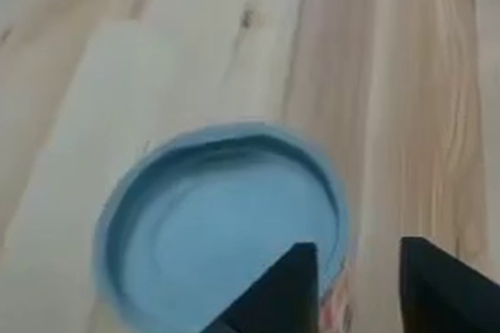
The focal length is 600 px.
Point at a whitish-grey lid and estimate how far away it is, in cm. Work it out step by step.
Pixel: (230, 195)
Edges: (96, 270), (339, 185)
Size in the image = sqrt((339 - 96)^2 + (270 - 185)^2) = 257 px
True size: about 6.2 cm
Depth = focal length * true size / size in the image = 600 * 6.2 / 257 = 14.5 cm
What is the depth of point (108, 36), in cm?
27.9
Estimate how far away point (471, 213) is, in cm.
20.7
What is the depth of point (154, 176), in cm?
16.2
